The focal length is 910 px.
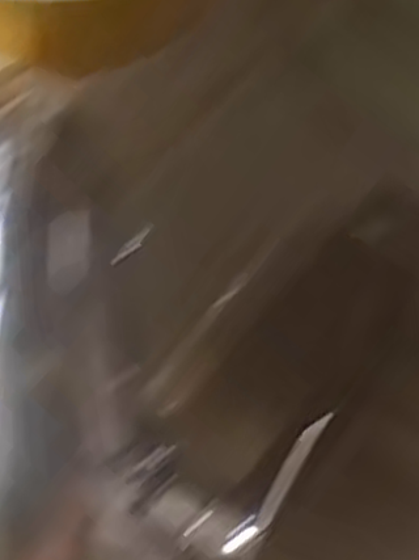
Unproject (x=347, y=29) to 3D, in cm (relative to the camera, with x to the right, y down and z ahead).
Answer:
(10.4, -19.0, 70.0)

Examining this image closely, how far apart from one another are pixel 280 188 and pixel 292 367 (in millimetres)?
169

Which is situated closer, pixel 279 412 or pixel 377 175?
pixel 377 175

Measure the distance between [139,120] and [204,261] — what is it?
5.50 inches

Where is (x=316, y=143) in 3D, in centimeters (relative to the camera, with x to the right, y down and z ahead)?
(8.7, -11.2, 75.6)

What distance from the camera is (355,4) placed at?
27.06 inches

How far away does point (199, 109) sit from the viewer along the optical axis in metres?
0.766

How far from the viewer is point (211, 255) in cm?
81.7

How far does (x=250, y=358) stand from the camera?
0.846 meters

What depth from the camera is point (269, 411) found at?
0.853 m

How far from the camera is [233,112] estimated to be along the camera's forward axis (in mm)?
759

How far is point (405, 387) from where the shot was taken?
0.736 metres

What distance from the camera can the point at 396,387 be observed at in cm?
74.1

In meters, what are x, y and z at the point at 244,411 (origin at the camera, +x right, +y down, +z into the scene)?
(0.032, 0.123, 0.857)

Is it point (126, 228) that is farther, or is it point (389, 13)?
point (126, 228)

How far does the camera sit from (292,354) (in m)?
0.831

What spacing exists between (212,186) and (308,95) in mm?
116

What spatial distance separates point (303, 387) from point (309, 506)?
0.108 m

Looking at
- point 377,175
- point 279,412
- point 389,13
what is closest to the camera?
point 389,13

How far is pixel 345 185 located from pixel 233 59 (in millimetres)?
139

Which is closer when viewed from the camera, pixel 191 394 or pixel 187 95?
pixel 187 95

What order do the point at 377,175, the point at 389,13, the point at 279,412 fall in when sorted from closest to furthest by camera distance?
the point at 389,13, the point at 377,175, the point at 279,412

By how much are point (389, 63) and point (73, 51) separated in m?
0.344
